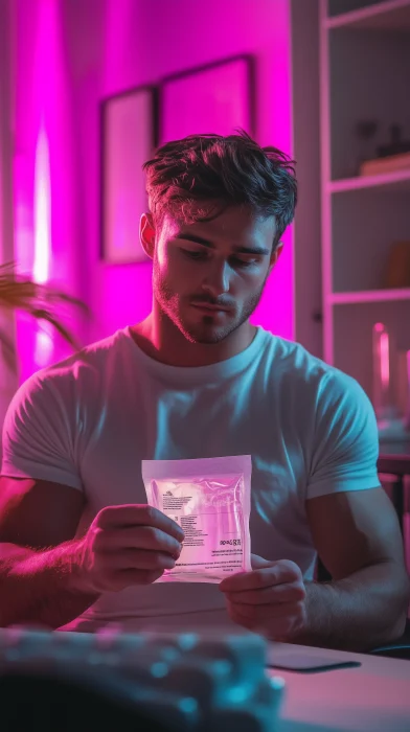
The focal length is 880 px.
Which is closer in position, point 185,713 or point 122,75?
point 185,713

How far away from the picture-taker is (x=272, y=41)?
3061 mm

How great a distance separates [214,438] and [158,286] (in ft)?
0.96

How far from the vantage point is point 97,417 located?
1.41 m

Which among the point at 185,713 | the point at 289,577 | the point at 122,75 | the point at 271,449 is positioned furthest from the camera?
the point at 122,75

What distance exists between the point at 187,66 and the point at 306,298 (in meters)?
1.23

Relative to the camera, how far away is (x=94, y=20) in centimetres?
387

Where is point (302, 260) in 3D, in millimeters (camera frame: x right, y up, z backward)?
(303, 325, -2729)

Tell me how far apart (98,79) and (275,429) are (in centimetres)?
286

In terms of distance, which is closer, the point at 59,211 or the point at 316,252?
the point at 316,252

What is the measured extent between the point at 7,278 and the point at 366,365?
1855mm

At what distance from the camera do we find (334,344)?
8.76 ft

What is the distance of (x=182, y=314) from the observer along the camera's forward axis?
4.70ft

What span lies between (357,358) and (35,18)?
2.42 metres

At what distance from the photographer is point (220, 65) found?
10.5ft

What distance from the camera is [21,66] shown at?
162 inches

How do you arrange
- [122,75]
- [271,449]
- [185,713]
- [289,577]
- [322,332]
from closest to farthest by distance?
[185,713]
[289,577]
[271,449]
[322,332]
[122,75]

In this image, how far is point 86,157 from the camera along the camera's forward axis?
3902 mm

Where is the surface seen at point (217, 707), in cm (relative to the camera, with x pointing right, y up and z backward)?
(1, -19, -48)

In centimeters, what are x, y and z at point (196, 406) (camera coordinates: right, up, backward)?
(-1, -6, -141)

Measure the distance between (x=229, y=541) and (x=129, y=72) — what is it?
9.87 feet

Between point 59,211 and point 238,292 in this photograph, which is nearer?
point 238,292

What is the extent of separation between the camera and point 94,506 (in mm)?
1377
